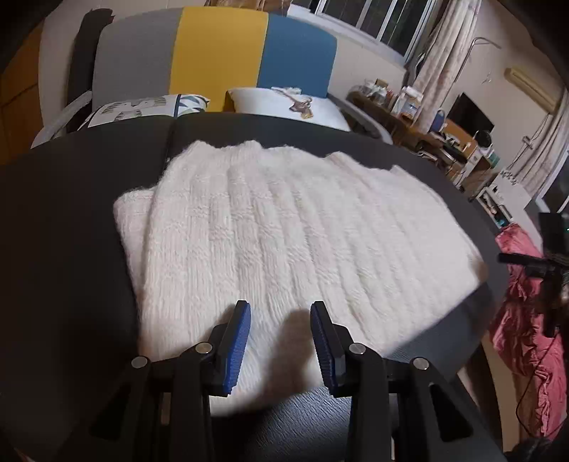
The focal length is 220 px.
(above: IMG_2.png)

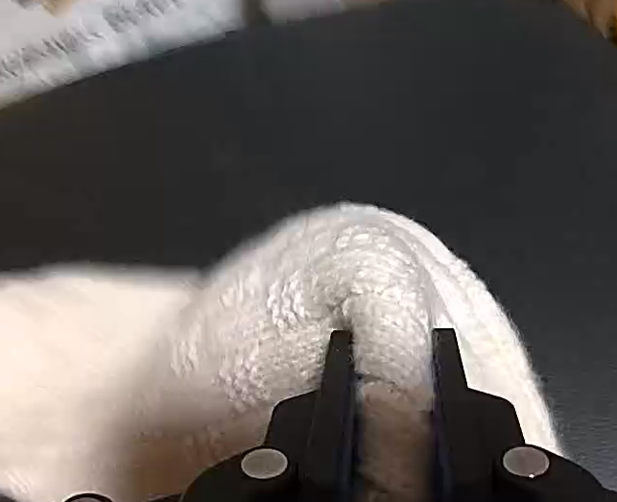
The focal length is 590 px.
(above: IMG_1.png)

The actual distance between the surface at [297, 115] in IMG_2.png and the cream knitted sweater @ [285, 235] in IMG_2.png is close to 74.2 cm.
